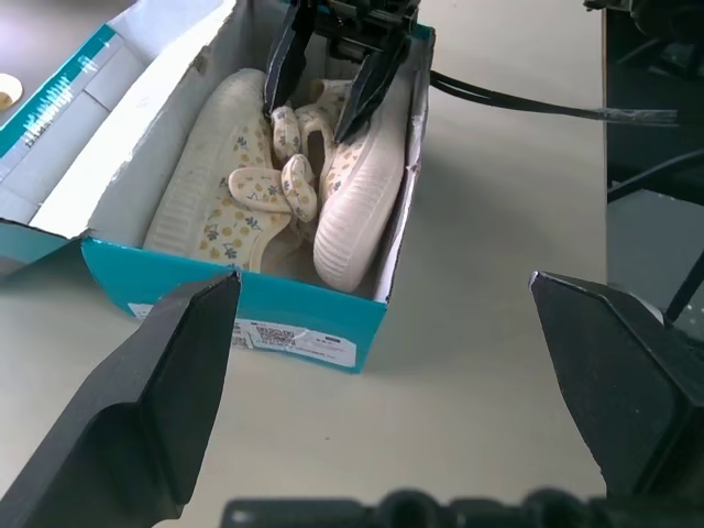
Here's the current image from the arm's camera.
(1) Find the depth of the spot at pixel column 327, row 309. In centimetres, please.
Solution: Close to 18.5 centimetres.
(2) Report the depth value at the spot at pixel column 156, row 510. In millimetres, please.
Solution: It's roughly 67 millimetres from the lens.
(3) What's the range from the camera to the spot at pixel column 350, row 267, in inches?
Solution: Close to 8.2 inches.
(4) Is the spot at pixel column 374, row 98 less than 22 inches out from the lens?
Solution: Yes
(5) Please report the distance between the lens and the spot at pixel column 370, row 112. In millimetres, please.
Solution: The spot at pixel column 370, row 112 sits about 235 millimetres away.
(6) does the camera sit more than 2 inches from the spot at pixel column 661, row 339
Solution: Yes
